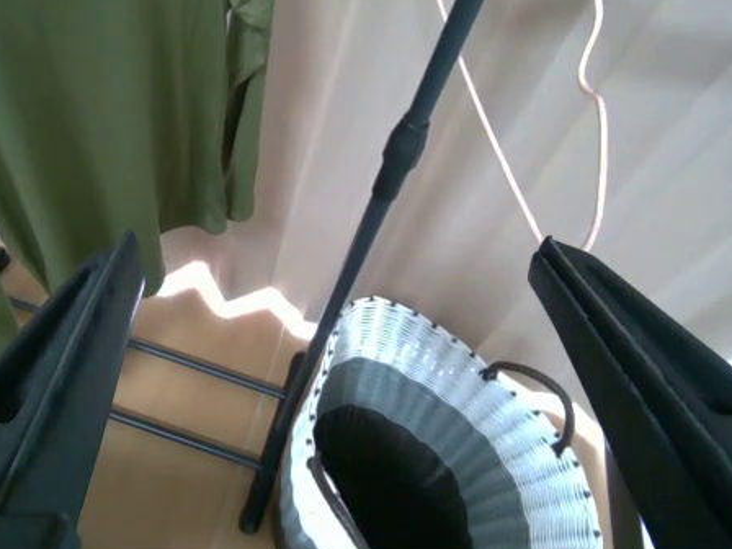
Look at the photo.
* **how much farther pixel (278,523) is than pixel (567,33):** 0.209 metres.
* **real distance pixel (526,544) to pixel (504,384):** 0.237 metres.
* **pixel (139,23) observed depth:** 0.522 metres.
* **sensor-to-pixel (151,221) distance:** 0.707 metres.
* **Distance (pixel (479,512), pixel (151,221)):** 0.708 metres.
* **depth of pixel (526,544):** 0.796 metres.
